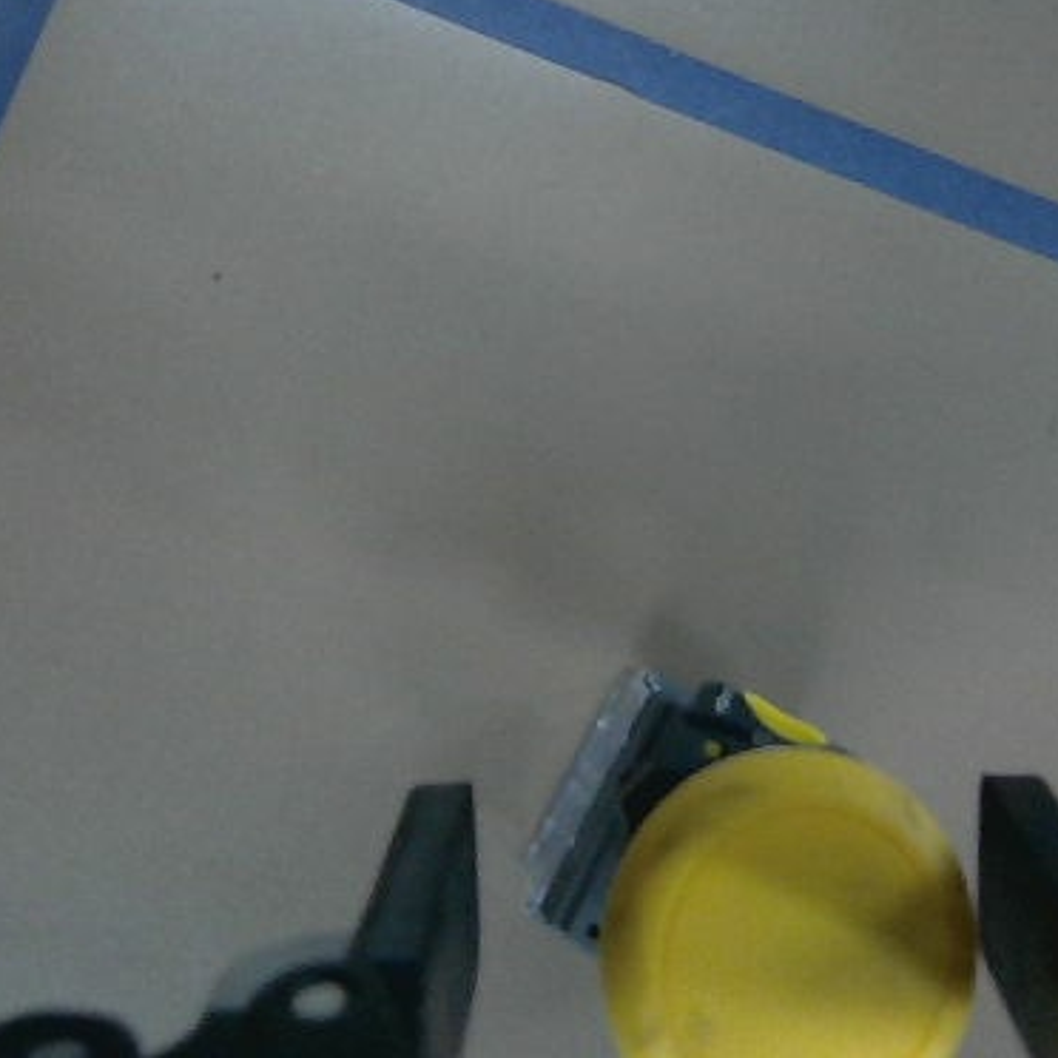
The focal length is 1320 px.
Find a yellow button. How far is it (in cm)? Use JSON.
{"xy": [786, 902], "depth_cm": 14.1}
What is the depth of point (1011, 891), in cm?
14.0
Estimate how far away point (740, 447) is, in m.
0.217
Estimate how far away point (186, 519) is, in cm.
20.2
